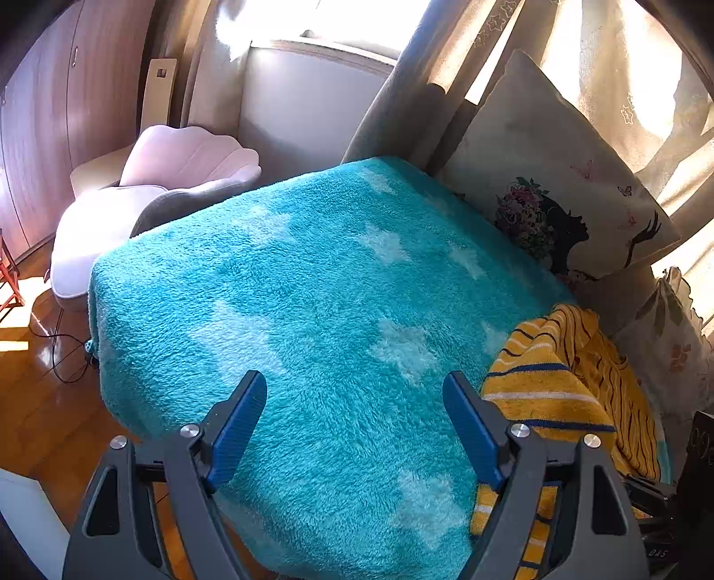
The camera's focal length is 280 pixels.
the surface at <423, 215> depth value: 0.323 metres
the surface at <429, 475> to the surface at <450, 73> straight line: 0.566 metres
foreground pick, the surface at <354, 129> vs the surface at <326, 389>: the surface at <326, 389>
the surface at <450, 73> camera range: 0.345 metres
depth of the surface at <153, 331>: 0.127 metres
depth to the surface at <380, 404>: 0.156 metres
